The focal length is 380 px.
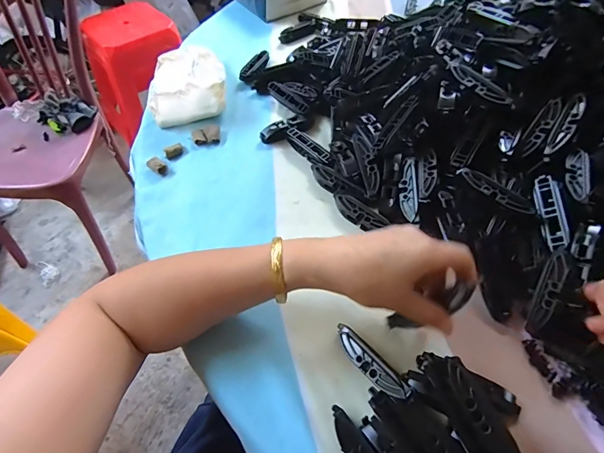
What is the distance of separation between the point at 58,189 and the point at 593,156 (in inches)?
45.46

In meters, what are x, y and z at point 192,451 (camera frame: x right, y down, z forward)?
(-0.116, 0.236, 0.389)

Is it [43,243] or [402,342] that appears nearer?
[402,342]

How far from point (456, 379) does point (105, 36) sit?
167.2cm

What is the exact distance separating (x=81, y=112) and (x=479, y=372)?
123.7cm

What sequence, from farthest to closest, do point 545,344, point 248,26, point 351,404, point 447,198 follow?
1. point 248,26
2. point 447,198
3. point 545,344
4. point 351,404

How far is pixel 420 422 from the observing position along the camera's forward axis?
0.969 ft

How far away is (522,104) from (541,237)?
0.143 m

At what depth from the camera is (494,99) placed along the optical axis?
1.310 feet

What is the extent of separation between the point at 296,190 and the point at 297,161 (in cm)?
4.9

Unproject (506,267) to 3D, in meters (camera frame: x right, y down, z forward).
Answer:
(0.191, 0.038, 0.368)

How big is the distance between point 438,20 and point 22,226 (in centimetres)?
167.1

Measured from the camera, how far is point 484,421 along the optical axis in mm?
262

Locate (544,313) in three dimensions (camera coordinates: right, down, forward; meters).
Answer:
(0.206, 0.075, 0.336)

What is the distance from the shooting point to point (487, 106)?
404mm

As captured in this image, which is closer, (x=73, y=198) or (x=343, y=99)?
(x=343, y=99)

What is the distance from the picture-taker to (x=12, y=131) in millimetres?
1131

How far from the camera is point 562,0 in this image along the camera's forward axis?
39.7cm

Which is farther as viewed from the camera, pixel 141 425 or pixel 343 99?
pixel 141 425

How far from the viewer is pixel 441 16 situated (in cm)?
57.2

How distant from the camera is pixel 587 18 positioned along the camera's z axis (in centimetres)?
40.4

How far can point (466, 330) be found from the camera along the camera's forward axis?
0.347 metres

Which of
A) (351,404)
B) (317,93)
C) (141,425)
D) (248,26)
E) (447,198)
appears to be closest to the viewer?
(351,404)
